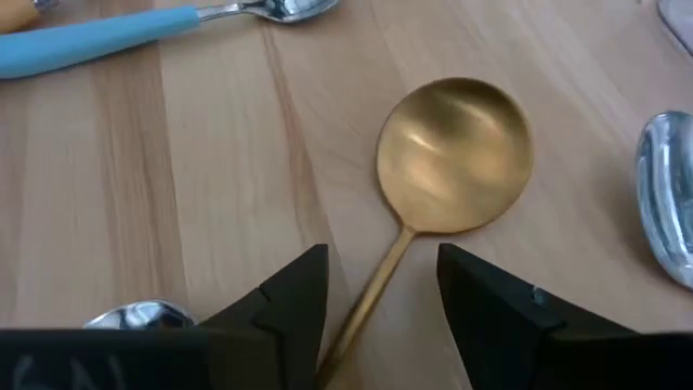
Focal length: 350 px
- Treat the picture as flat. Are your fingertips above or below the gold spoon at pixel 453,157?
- below
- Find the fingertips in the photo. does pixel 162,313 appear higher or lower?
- lower
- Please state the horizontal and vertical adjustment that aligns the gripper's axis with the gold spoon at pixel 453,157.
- right 24 millimetres / up 25 millimetres
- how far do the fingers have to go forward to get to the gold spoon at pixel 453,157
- 20 millimetres
